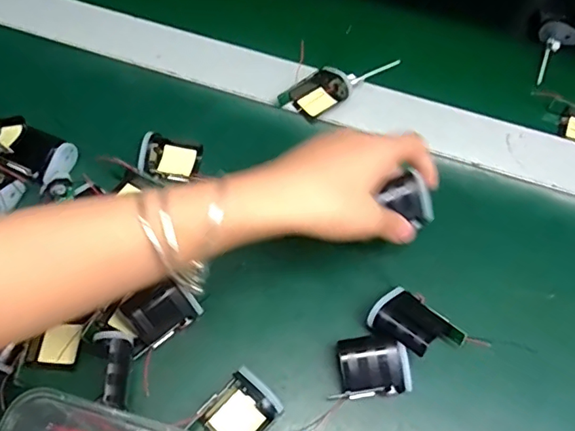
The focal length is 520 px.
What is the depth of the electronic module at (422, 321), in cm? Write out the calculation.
Opposite edges: (387, 292), (460, 345)
Actual size ≈ 5.7 cm
Apparent size = √((460 - 387)² + (345 - 292)²) = 90 px
Depth = focal length × actual size / apparent size = 520 × 5.7 / 90 = 32.9 cm
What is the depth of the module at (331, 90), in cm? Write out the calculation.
Opposite edges: (305, 118), (398, 59)
Actual size ≈ 9.1 cm
Apparent size = √((398 - 305)² + (118 - 59)²) = 110 px
Depth = focal length × actual size / apparent size = 520 × 9.1 / 110 = 43.0 cm
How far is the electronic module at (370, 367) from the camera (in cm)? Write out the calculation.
Opposite edges: (328, 398), (405, 348)
Actual size ≈ 5.7 cm
Apparent size = √((405 - 328)² + (398 - 348)²) = 92 px
Depth = focal length × actual size / apparent size = 520 × 5.7 / 92 = 32.2 cm
